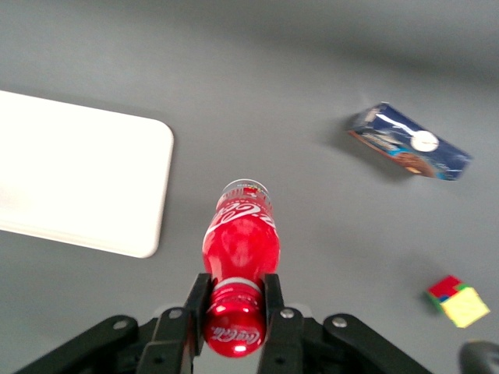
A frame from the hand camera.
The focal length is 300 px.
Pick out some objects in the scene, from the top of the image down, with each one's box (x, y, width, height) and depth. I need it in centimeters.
1. white rectangular board: [0, 91, 173, 167]; 57.8 cm
2. blue snack box: [348, 103, 124, 77]; 43.3 cm
3. colorful puzzle cube: [426, 275, 64, 53]; 53.1 cm

